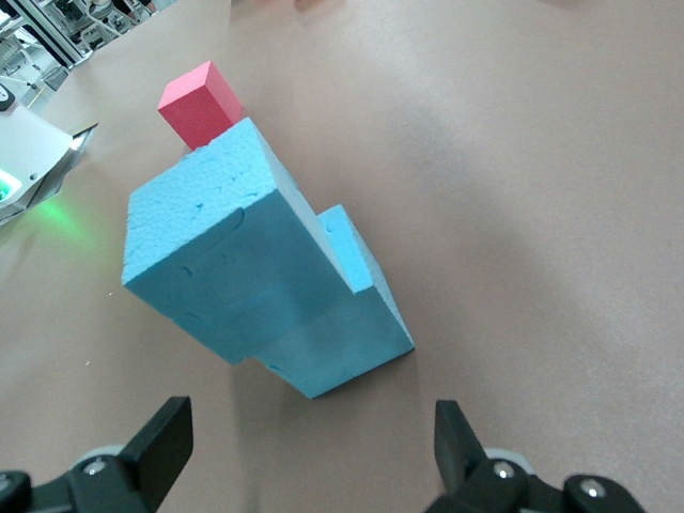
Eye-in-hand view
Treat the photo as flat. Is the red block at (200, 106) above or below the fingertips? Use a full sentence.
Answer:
In the photo, the red block at (200, 106) is above the fingertips.
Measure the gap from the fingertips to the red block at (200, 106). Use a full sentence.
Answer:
Right now, the red block at (200, 106) is 36 cm from the gripper tips.
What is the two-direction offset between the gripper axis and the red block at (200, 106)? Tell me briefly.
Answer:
You'd move 13 cm left and 18 cm up.
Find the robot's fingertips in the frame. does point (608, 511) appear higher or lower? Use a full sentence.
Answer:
In the frame, point (608, 511) appears lower than the robot's fingertips.
